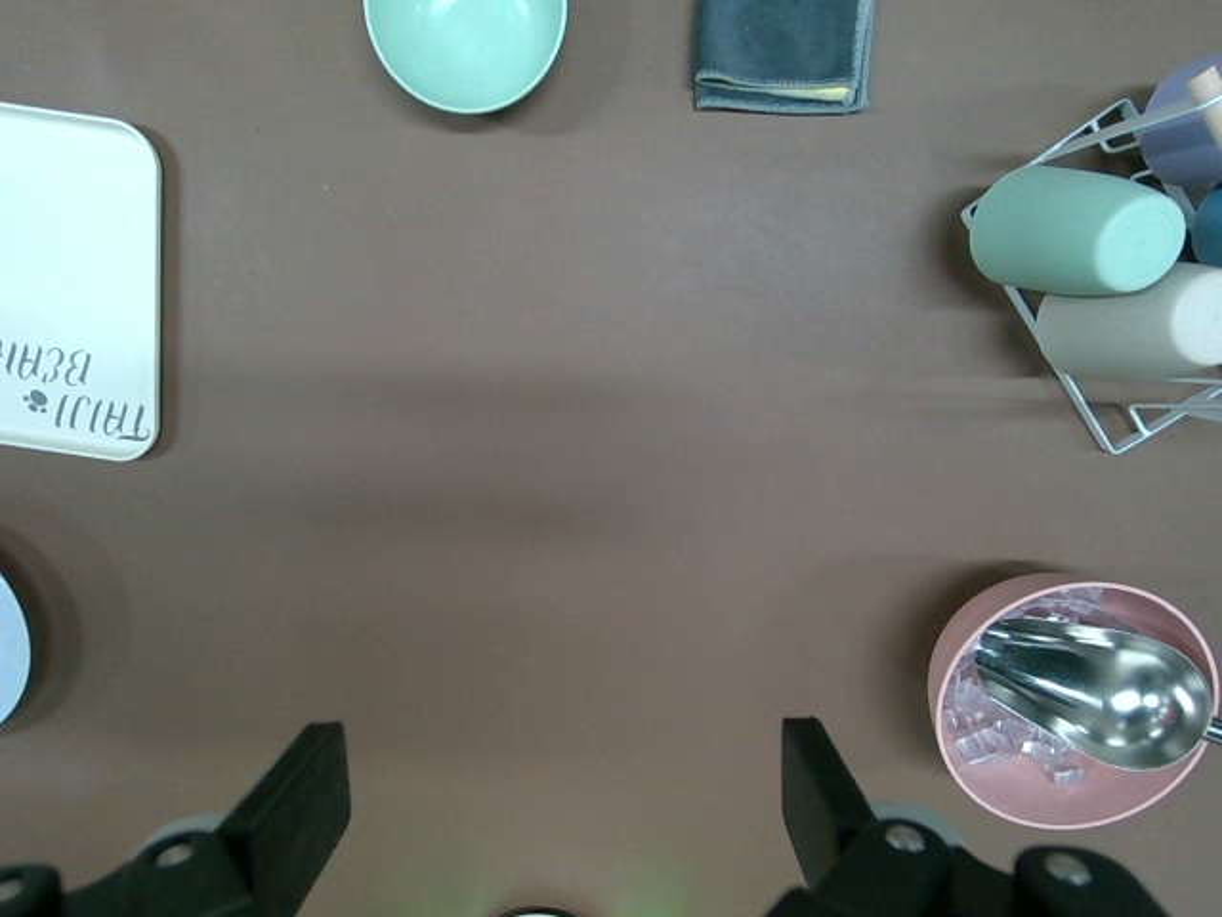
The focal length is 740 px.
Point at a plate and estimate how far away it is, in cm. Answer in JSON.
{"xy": [79, 172], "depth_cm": 56.6}
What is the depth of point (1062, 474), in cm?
58.2
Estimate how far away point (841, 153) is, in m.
0.54
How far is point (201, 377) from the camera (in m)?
0.60
